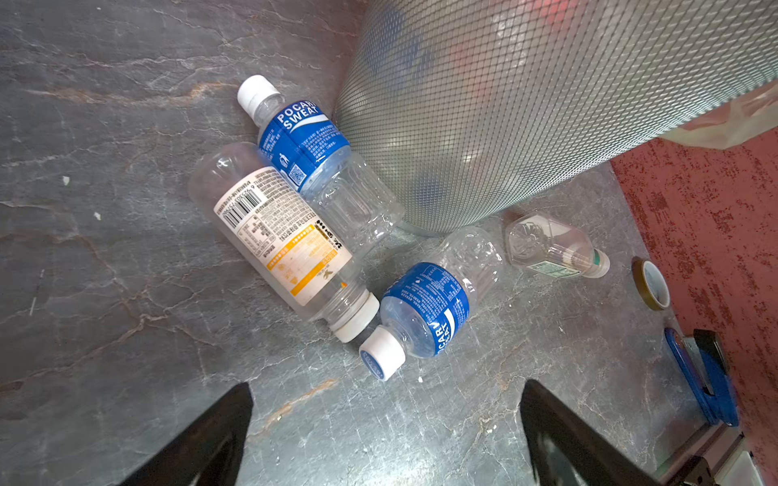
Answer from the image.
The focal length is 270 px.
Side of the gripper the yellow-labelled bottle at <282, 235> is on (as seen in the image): left
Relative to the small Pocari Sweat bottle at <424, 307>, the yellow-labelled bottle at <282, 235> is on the left in the image.
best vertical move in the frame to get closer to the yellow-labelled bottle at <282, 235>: up
